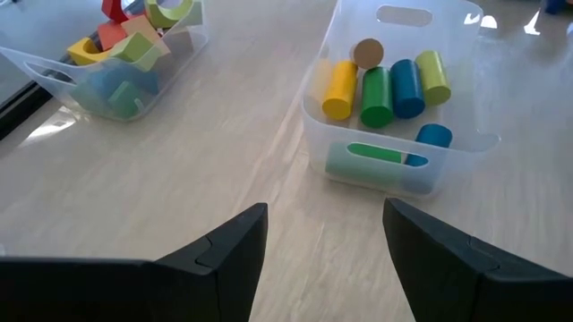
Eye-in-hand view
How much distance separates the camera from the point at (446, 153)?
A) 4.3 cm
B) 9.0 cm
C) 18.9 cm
C
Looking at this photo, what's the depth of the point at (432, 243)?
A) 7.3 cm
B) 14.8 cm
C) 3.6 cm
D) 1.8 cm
A
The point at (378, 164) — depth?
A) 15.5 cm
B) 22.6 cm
B
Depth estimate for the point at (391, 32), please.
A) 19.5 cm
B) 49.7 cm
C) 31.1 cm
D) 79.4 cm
C
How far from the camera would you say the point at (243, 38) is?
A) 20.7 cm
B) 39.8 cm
B
